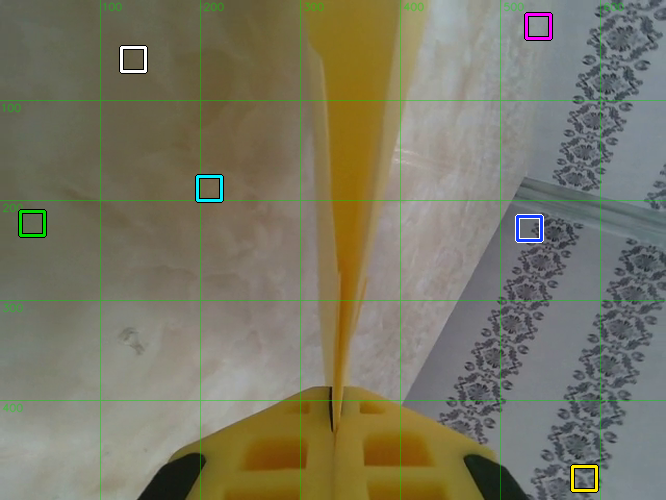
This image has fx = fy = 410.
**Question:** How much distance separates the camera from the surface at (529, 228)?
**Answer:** 69.7cm

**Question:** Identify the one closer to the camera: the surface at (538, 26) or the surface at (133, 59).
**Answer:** The surface at (133, 59)

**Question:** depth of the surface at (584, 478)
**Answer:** 50.2cm

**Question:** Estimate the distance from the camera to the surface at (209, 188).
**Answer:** 14.7cm

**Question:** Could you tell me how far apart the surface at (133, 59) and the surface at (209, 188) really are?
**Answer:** 4.8cm

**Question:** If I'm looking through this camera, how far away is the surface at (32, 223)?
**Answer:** 10.4cm

